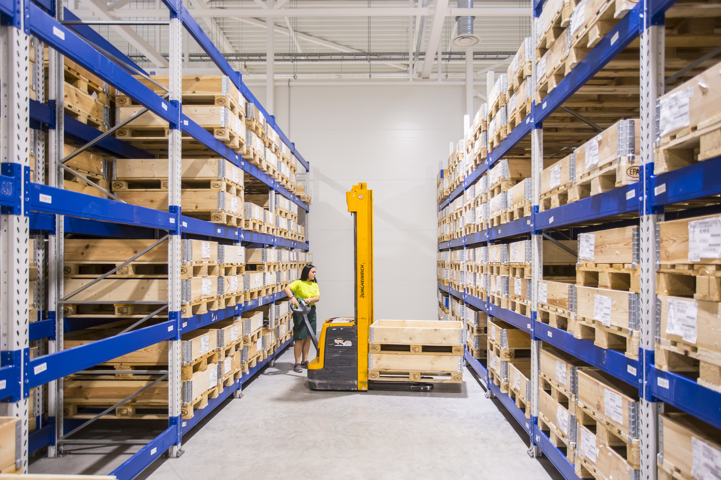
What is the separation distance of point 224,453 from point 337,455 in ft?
4.23

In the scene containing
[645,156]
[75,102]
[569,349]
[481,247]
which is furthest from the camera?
[481,247]

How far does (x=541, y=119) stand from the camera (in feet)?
15.8

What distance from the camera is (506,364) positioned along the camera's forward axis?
20.9ft

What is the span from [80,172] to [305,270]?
4429 millimetres

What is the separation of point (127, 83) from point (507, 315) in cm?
526

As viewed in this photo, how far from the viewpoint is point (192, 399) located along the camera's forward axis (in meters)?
5.35

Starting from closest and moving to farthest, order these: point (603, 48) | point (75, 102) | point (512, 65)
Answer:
point (603, 48) → point (75, 102) → point (512, 65)

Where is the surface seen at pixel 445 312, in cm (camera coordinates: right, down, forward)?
(228, 195, 1202)

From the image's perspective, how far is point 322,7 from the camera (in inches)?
395

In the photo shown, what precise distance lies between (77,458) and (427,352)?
4.90 m

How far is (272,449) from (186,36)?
1214 cm

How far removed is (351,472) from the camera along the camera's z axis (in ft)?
15.2

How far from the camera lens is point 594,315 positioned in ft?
11.7

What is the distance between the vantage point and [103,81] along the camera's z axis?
5688 mm

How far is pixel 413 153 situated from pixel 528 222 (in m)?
9.18

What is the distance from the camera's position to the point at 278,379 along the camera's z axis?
8.41 m

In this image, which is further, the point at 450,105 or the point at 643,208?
the point at 450,105

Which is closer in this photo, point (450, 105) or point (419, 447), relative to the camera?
point (419, 447)

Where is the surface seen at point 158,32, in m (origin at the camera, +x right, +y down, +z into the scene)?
(-5.66, -5.83, 12.61)

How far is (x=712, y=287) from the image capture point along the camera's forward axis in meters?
2.27

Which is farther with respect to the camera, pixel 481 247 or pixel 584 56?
pixel 481 247

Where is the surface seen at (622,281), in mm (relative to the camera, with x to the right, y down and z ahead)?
(1991, 316, 3422)
